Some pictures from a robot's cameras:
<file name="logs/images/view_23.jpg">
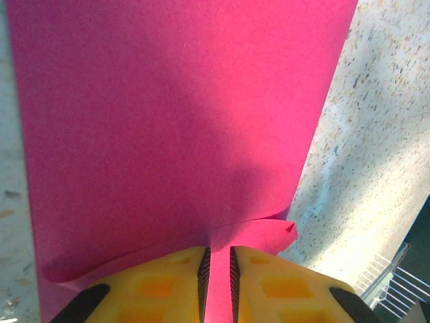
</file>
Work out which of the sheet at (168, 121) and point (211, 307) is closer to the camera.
It looks like the sheet at (168, 121) is nearer.
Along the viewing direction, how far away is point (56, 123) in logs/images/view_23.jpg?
Looks like 48 mm.
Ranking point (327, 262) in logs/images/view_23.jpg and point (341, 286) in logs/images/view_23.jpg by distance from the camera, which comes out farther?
Point (327, 262) in logs/images/view_23.jpg is the farther one.
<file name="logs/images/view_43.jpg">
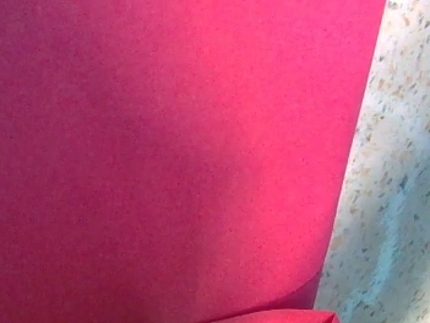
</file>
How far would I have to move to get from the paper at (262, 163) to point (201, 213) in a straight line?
My estimate is 15 mm.
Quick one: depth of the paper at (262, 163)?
It's about 86 mm away.
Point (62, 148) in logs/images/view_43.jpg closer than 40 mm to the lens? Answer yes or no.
No
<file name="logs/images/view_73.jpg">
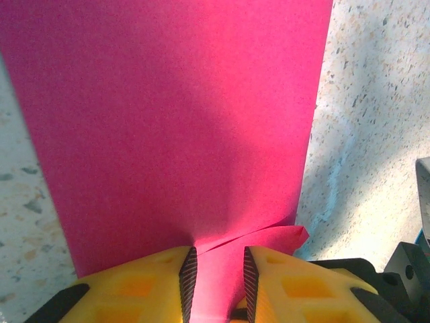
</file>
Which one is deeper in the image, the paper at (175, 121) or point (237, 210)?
I think point (237, 210).
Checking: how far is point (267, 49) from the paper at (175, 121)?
That's roughly 37 mm.
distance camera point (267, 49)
About 80 mm from the camera.
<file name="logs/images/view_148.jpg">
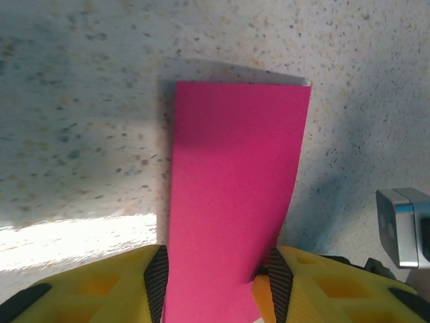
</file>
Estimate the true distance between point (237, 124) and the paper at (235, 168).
It's about 25 mm.
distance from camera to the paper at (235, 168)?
It's about 147 mm away.
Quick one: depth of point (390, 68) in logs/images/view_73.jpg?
I'd estimate 139 mm.
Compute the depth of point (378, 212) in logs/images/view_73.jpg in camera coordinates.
About 233 mm from the camera.
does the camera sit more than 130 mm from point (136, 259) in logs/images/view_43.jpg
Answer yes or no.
No
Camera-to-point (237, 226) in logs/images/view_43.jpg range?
The depth is 88 mm.
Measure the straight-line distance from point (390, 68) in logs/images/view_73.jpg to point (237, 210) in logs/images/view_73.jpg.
Roughly 116 mm.
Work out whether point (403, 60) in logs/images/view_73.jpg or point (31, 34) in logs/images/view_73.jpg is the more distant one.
I'd go with point (403, 60) in logs/images/view_73.jpg.
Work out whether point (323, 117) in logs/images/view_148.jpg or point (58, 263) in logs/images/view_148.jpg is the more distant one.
Point (323, 117) in logs/images/view_148.jpg lies farther out.
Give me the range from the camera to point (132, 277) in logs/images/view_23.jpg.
It's 66 mm away.
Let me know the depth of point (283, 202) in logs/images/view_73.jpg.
I'd say 117 mm.
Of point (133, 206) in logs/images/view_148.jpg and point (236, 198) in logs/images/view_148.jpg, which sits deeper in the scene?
Point (236, 198) in logs/images/view_148.jpg sits farther back.
